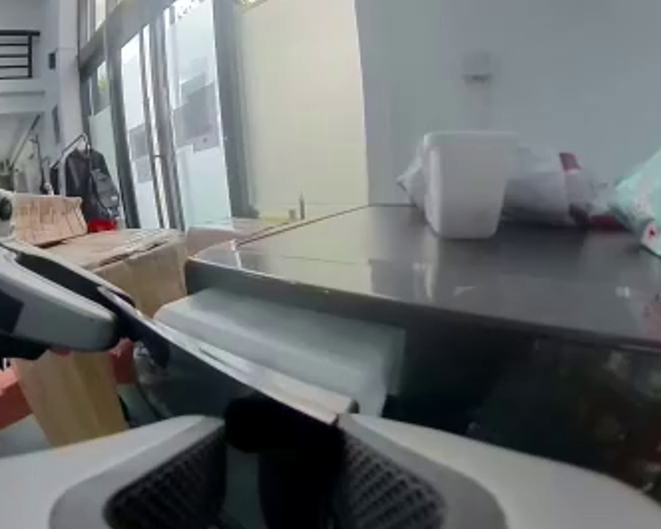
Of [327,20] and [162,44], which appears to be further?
[162,44]

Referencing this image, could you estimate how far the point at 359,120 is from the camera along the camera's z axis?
130.4cm

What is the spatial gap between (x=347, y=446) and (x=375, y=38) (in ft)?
3.848

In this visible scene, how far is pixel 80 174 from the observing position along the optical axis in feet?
6.518

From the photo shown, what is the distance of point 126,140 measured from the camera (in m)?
2.297

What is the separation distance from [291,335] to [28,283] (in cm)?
14.6

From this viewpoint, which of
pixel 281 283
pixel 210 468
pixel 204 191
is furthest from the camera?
pixel 204 191

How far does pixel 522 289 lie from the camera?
160 mm

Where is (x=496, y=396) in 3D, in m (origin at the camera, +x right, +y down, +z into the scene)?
(0.080, 0.061, 0.130)

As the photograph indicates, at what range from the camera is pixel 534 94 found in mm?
752

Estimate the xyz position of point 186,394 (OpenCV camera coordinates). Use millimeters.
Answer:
(-60, 56, 111)

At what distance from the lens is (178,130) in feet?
6.353

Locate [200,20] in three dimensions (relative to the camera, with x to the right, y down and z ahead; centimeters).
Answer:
(-81.8, -168.5, 158.1)

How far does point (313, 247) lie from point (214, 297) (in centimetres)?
10.1

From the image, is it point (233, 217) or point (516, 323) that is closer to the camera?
point (516, 323)

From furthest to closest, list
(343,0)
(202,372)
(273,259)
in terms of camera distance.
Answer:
(343,0) > (273,259) > (202,372)

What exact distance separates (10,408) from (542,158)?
142.1 centimetres

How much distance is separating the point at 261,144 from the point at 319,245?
1549 millimetres

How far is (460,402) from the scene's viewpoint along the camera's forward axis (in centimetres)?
13.9

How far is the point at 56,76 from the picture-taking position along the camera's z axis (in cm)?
229.4

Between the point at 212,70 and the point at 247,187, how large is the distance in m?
0.836

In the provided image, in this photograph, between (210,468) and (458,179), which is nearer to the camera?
(210,468)

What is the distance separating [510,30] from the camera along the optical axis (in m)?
0.723
